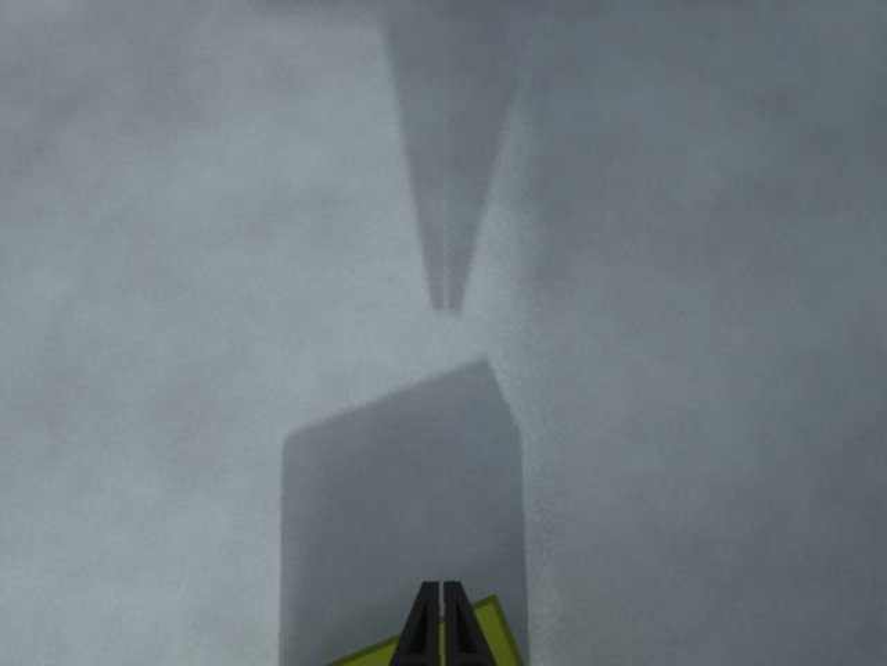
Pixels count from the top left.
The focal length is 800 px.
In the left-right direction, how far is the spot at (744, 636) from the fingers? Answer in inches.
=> 2.5in right
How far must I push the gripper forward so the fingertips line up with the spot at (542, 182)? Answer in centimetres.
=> Roughly 9.8cm
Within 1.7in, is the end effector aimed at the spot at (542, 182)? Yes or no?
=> No
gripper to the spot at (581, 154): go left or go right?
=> Right
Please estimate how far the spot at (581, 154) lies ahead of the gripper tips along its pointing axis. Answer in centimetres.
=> Roughly 10.3cm
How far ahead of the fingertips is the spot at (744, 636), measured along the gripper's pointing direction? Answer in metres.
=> Roughly 0.025m
